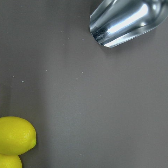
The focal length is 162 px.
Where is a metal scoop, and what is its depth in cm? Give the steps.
Location: (128, 20)
Opposite edges: (89, 23), (160, 23)
Size in pixels = 160 - 89 = 71 px
Physical size: about 12.9 cm
Distance from the camera = focal length * physical size / size in pixels = 162 * 12.9 / 71 = 29.4 cm
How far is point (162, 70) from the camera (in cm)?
34.0
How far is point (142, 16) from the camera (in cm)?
29.5
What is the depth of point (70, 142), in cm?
35.3
